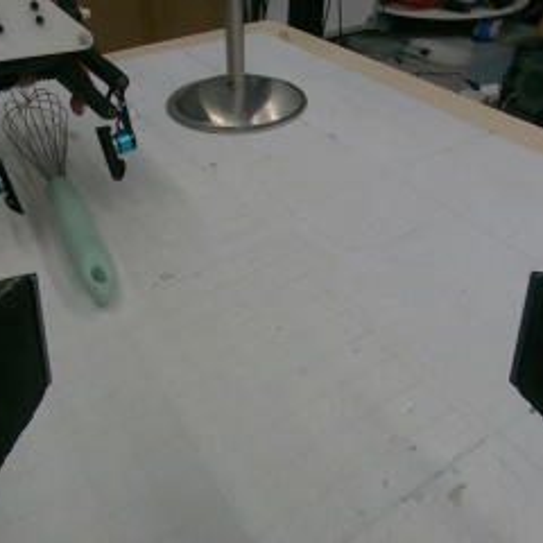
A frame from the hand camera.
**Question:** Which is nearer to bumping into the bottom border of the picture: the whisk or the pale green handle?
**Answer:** The pale green handle.

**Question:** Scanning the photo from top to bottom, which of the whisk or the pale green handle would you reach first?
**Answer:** The whisk.

